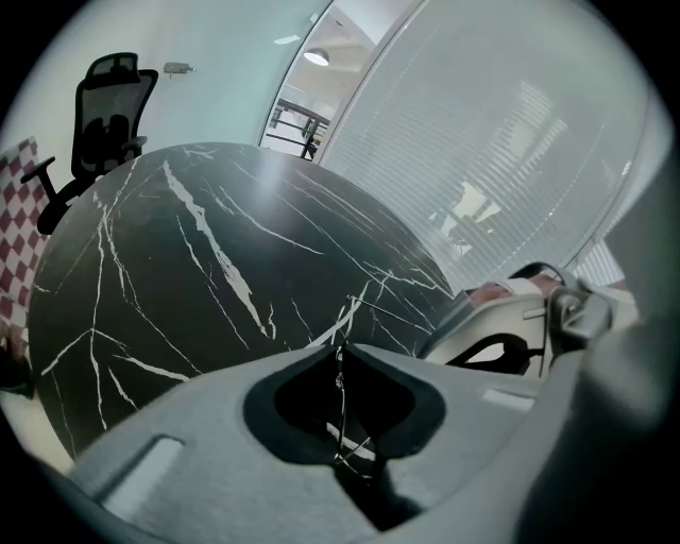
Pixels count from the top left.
1. distance from camera to pixel (443, 353)? Answer in centimeters. Roughly is fine.
9 cm
2. In terms of distance to the camera, which is greater: pixel (302, 328) or pixel (461, 332)?
pixel (302, 328)
3. Any idea how far pixel (443, 353) is from pixel (299, 148)? Answer in centimeters. Roughly is fine.
244 cm
